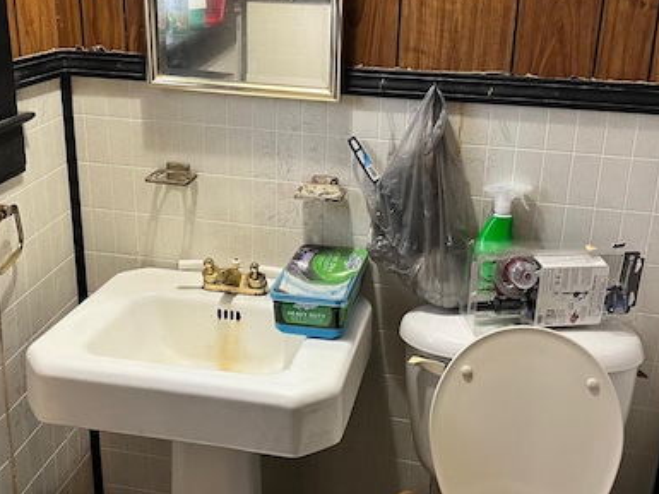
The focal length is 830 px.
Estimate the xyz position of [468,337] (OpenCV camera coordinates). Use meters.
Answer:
(0.26, 0.17, 1.56)

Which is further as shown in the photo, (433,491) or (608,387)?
(433,491)

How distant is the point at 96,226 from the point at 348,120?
2.06 feet

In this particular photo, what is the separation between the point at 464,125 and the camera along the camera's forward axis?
5.23 feet

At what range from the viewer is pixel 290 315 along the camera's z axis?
61.7 inches

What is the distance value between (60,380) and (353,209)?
2.16 ft

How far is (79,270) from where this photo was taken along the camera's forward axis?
74.5 inches

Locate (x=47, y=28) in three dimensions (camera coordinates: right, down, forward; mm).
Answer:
(-561, -435, 1623)

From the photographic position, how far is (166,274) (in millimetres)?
1798

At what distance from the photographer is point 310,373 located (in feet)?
4.66

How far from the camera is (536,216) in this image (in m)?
1.63

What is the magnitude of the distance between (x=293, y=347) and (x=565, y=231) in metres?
0.58

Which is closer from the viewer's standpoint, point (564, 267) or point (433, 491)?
point (564, 267)

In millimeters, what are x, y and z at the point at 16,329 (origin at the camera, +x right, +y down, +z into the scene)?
(-627, 163, 1673)

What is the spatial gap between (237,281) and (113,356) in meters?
0.29

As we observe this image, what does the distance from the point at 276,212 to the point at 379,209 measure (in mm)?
245

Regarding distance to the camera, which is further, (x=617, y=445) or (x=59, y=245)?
(x=59, y=245)

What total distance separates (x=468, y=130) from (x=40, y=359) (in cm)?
88

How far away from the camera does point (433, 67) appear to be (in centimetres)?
156

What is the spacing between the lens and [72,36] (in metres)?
1.67

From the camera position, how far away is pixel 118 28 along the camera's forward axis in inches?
65.1
